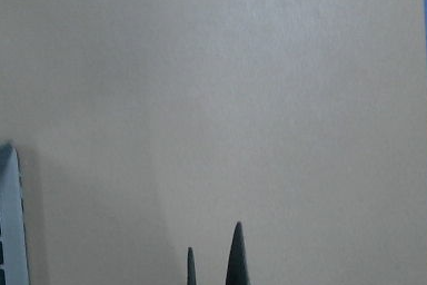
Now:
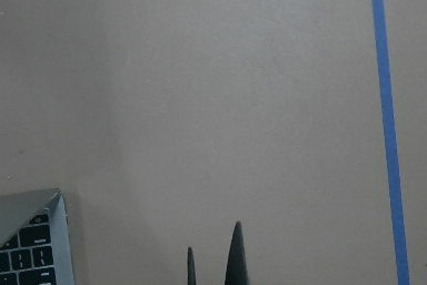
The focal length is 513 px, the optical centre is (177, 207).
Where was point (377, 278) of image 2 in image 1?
[416, 272]
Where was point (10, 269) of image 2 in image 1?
out of view
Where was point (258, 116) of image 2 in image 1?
[272, 59]
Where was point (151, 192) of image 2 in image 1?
[132, 150]
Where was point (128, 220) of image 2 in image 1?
[100, 186]
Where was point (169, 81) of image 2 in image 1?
[160, 10]
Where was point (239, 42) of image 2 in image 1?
out of view
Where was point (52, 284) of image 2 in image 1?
out of view
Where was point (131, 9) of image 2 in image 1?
out of view
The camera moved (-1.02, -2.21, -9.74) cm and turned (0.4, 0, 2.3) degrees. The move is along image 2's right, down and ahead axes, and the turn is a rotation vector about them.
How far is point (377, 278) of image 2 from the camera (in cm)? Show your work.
In image 1: (416, 272)
Lens distortion: small
With the camera's turn undone = (416, 272) rotated by (-0.4, 0, -2.3) degrees = (419, 266)
Shift in x = 419 - 377 = 42 px
Pixels from centre = 419 - 177 = 242 px
Depth = (focal length · move right - pixels from centre · move ahead) / shift = (513 · (-1.02) - 242 · (-9.74)) / 42 = (-523.26 - (-2357.08)) / 42 = 1833.82 / 42 = 43.7 cm
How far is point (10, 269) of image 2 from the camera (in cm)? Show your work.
In image 1: out of view, so can't triangulate
Estimated depth ≈ 44.1 cm
